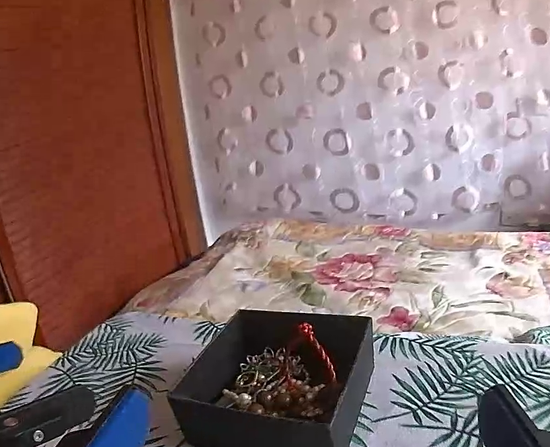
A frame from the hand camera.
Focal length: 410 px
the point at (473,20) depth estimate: 1.63 m
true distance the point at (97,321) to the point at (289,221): 0.82 m
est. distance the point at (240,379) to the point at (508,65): 1.95 m
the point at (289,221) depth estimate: 1.60 m
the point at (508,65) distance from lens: 1.63 m
